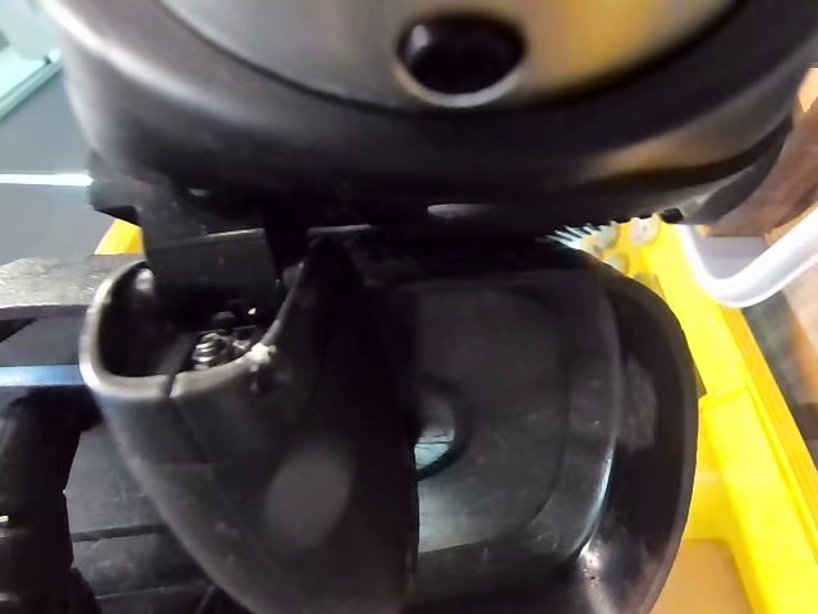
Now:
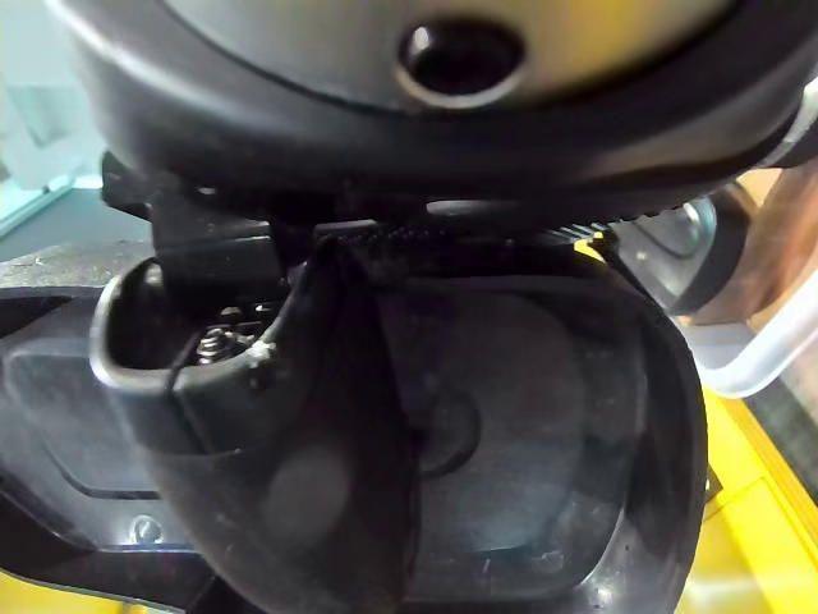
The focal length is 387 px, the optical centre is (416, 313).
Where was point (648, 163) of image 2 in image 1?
on the gripper
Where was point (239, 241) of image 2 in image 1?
moved
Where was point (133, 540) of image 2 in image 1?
hidden
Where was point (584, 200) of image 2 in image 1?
on the gripper
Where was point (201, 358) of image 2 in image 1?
on the gripper
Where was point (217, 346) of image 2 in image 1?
on the gripper
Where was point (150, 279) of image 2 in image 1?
on the gripper
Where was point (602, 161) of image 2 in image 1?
on the gripper
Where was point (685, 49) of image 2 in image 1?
on the gripper
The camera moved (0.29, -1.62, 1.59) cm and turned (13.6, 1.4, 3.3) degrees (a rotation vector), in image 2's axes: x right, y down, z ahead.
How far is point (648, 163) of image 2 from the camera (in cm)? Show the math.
Match in image 1: it moves with the camera, so can't triangulate
Estimated depth ≈ 5.5 cm
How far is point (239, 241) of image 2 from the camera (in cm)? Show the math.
Match in image 1: it moved, so can't triangulate
Estimated depth ≈ 6.6 cm
